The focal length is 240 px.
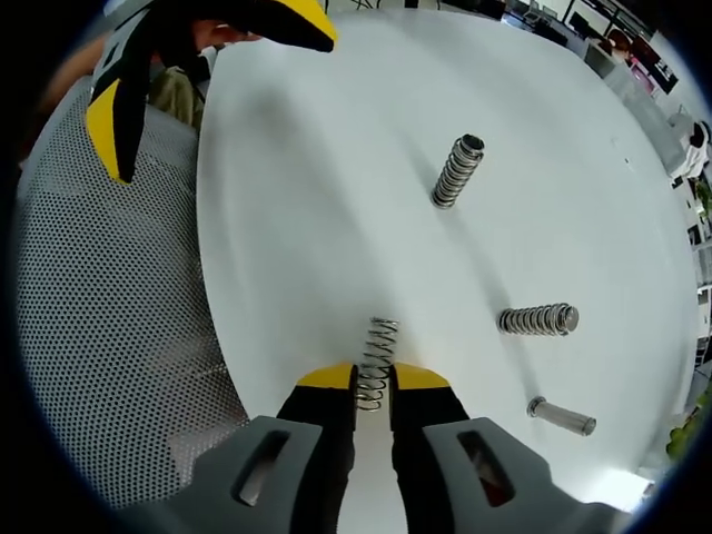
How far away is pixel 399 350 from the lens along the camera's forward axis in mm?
127

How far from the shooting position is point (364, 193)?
0.151m

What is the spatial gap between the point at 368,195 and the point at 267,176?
7.7 centimetres

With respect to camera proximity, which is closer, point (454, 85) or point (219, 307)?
point (219, 307)

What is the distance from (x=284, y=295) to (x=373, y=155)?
11.4 cm

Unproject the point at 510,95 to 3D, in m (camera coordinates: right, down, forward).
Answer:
(0.175, -0.204, 0.189)

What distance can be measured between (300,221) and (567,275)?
0.207 meters

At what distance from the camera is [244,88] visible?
19.0 centimetres

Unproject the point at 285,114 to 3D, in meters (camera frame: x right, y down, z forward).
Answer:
(-0.072, -0.134, 0.172)

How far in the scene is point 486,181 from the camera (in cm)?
15.4

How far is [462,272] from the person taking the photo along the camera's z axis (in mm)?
138

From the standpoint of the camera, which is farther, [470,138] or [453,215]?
[453,215]

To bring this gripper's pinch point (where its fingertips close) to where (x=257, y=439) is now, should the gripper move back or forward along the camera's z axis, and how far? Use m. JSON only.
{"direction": "back", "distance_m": 0.078}

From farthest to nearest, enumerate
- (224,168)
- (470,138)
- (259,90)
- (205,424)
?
(259,90), (224,168), (205,424), (470,138)

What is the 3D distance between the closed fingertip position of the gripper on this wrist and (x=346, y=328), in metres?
0.029

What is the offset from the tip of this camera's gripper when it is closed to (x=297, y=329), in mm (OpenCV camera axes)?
(-43, -23, 4)

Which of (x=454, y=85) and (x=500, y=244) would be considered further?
(x=454, y=85)

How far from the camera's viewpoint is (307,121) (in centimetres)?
16.9

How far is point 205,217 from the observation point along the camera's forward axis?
0.487 feet

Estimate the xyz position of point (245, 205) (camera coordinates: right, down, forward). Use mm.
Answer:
(-86, -42, 150)

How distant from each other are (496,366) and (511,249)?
79 mm

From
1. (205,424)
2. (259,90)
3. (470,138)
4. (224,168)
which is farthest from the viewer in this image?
(259,90)

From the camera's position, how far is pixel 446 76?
0.627 ft

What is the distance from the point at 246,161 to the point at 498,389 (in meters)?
0.248

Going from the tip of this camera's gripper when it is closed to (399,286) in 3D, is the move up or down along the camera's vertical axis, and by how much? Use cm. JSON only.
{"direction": "up", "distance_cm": 4.8}

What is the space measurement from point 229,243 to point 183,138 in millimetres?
146

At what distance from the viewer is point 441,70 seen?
0.194m
